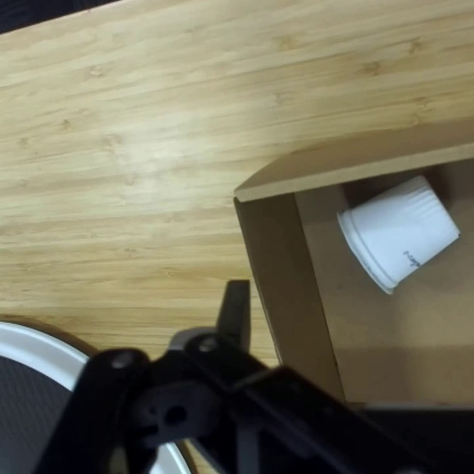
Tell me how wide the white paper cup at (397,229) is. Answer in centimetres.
4.6

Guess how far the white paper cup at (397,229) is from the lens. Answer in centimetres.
22.7

